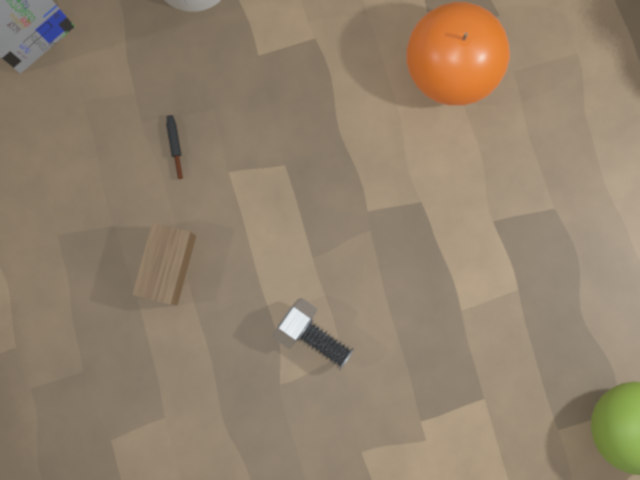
Depth estimate for the block at pixel (164, 264), please. No need to be exact. Don't use digits.
sixty-three centimetres
From the camera, how far is the plug at pixel (174, 143)? No need to be exact. Don't use digits.
sixty-six centimetres
How far is the block at pixel (164, 264) away from the plug at pixel (174, 143)? No need to be exact. Don't use digits.
nine centimetres
Estimate how far the surface at (216, 170) lies from the bolt at pixel (310, 333) in the physical scene. No need to be exact. Don't use digits.
fourteen centimetres
More than 90 centimetres between the camera and the bolt at pixel (310, 333)? Yes or no?
no
Find the distance between the surface at (445, 61) and the camera. No need to be exact. Don't use digits.
sixty centimetres
